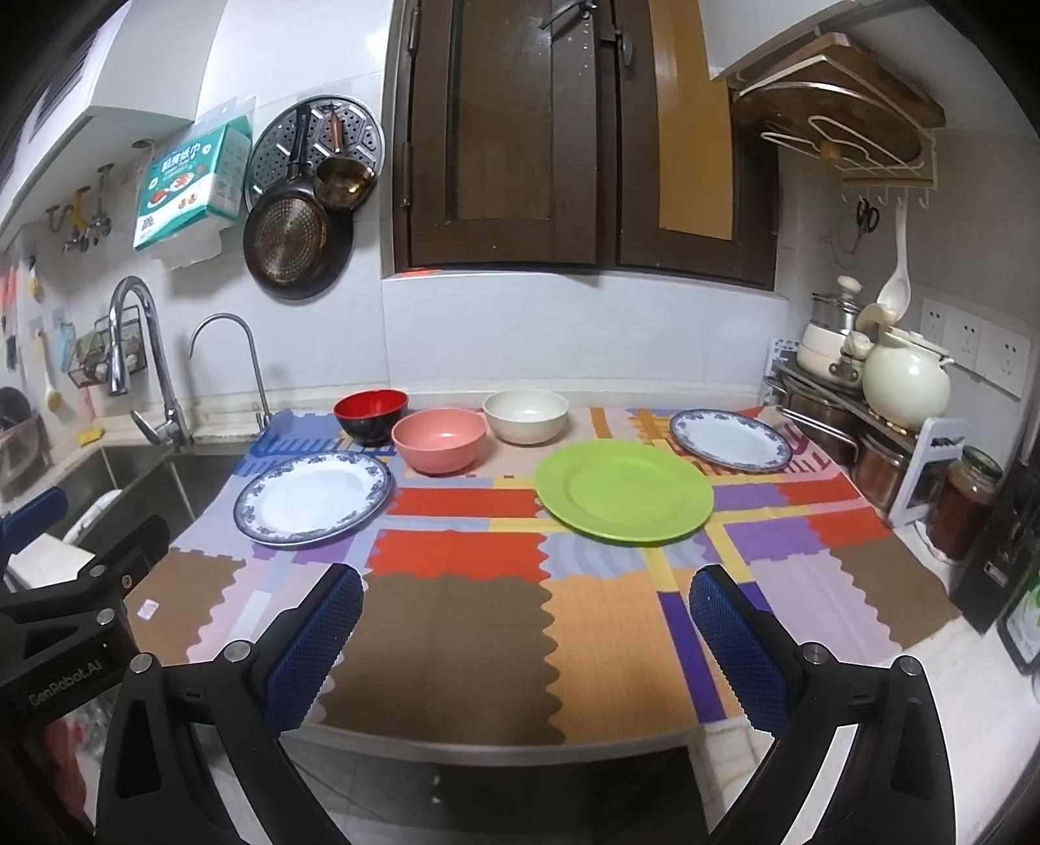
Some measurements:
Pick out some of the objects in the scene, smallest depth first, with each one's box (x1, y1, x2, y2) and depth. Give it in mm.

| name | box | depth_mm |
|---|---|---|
| blue and white plate | [233, 452, 393, 548] | 438 |
| green plate | [534, 439, 714, 544] | 464 |
| black frying pan | [244, 104, 353, 300] | 496 |
| stainless steel pot | [774, 377, 860, 467] | 497 |
| red and black bowl | [333, 389, 408, 447] | 512 |
| pink bowl | [392, 408, 486, 475] | 542 |
| blue and white plate | [670, 409, 792, 473] | 590 |
| white bowl | [483, 389, 569, 445] | 620 |

